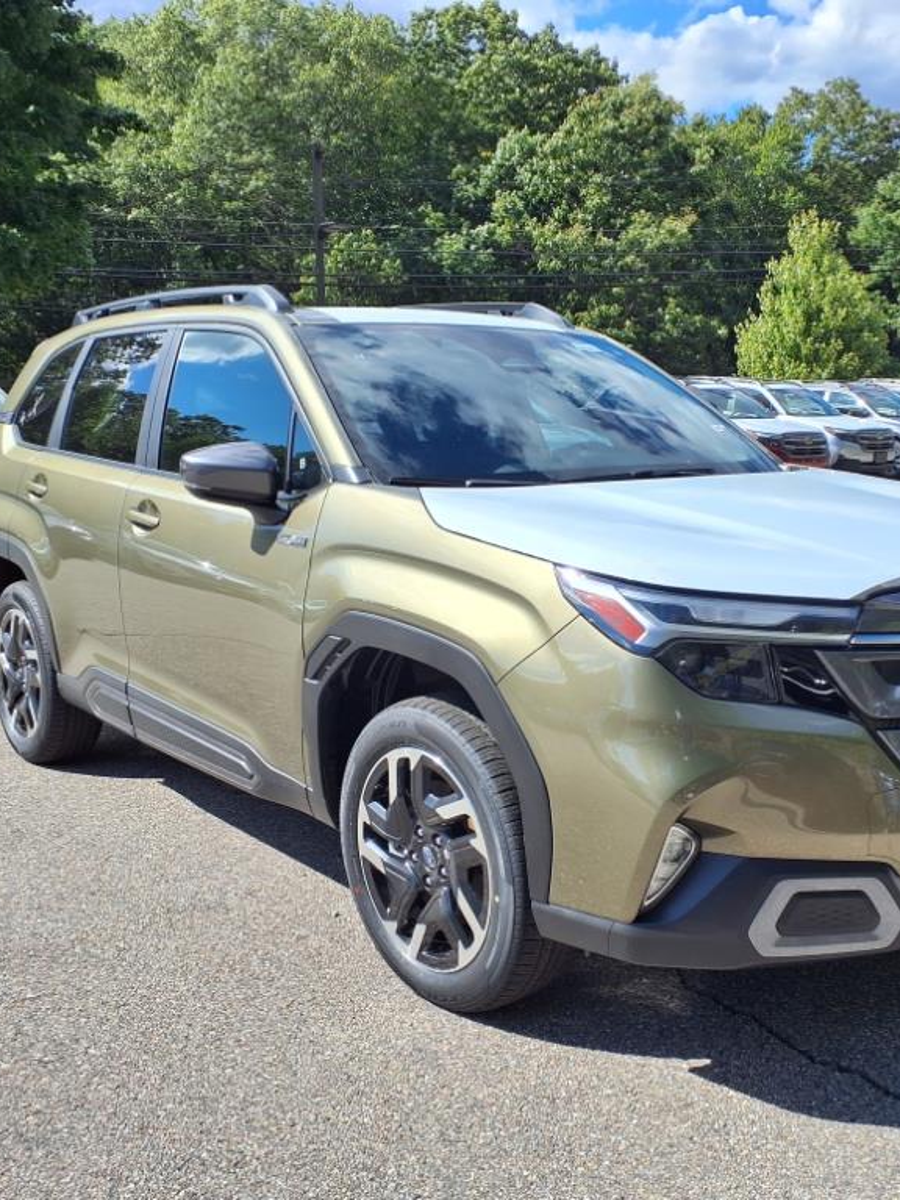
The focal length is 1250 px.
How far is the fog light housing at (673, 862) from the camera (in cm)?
230.1
